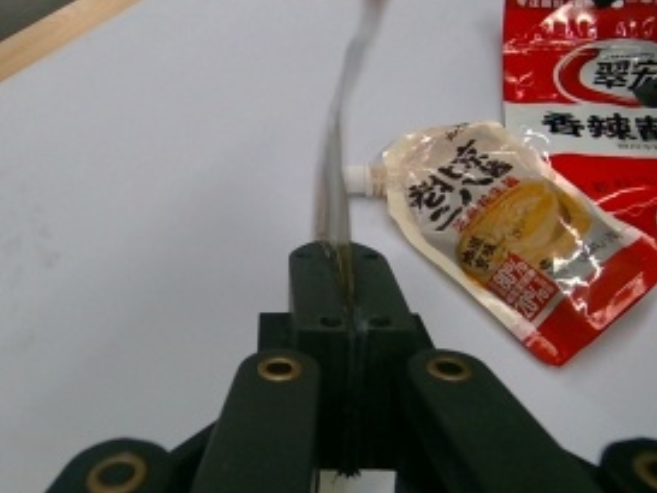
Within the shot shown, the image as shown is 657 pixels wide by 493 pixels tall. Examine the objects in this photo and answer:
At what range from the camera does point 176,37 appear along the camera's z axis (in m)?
0.43

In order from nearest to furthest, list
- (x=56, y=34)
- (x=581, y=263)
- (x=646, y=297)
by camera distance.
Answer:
(x=581, y=263), (x=646, y=297), (x=56, y=34)

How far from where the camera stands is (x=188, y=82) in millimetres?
397

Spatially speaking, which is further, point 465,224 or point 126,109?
point 126,109

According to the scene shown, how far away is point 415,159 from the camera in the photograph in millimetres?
334

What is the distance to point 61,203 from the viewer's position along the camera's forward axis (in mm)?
329

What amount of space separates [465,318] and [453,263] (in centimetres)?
3.3

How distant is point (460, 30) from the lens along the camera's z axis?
0.43 meters

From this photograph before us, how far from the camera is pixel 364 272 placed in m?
0.11

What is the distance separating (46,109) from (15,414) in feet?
0.78

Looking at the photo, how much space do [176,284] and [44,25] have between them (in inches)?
13.70

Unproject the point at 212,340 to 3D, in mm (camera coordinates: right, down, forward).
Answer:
(-62, 51, 277)

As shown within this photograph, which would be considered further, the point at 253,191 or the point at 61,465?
the point at 253,191

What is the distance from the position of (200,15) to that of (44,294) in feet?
0.93

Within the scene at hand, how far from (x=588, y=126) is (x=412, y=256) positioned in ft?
0.51

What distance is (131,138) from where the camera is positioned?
36.4 cm

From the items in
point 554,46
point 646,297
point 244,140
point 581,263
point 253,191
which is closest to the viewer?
point 581,263

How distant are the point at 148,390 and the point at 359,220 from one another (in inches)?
6.16

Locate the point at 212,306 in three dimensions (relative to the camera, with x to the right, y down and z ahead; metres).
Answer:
(-0.065, 0.034, 0.288)

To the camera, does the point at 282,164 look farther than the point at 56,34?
No

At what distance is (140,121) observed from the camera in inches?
14.69

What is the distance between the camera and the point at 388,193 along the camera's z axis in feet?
1.06

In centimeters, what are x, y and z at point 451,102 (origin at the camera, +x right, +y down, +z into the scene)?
(8.6, -10.2, 38.1)
